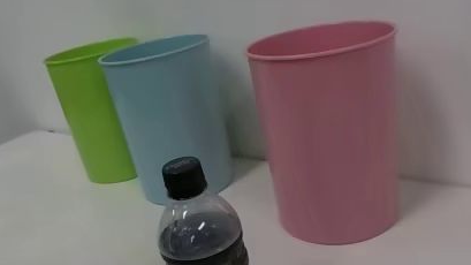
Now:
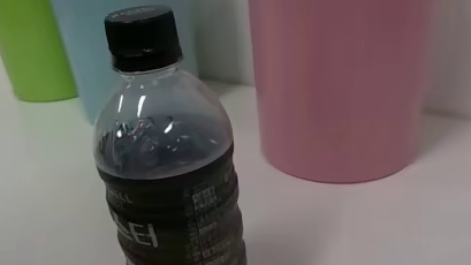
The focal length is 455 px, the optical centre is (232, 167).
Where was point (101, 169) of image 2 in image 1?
[163, 254]
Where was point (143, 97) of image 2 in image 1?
[185, 210]
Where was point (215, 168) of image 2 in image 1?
[231, 250]
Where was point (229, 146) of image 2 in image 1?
[239, 235]
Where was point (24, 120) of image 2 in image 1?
[97, 199]
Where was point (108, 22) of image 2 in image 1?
[164, 172]
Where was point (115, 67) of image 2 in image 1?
[169, 196]
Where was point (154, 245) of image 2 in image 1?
out of view
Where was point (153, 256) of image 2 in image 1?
out of view
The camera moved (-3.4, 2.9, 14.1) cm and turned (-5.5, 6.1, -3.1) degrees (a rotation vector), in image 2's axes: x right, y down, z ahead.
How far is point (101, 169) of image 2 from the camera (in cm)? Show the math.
In image 1: (163, 254)
Lens distortion: small
With the camera's turn undone = (163, 254) rotated by (5.5, -6.1, 3.1) degrees = (110, 206)
Parallax in y = 206 − 169 = 37 px
Pixels from centre = 206 − 167 = 39 px
Depth = (focal length × move down − pixels from centre × move ahead) / parallax = (455 × 2.9 − 39 × 14.1) / 37 = (1319.5 − 549.9) / 37 = 769.6 / 37 = 20.8 cm
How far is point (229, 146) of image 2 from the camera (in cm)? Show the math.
In image 1: (239, 235)
Lens distortion: small
With the camera's turn undone = (239, 235) rotated by (5.5, -6.1, 3.1) degrees = (188, 190)
Parallax in y = 190 − 146 = 44 px
Pixels from centre = 190 − 167 = 23 px
Depth = (focal length × move down − pixels from centre × move ahead) / parallax = (455 × 2.9 − 23 × 14.1) / 44 = (1319.5 − 324.3) / 44 = 995.2 / 44 = 22.6 cm
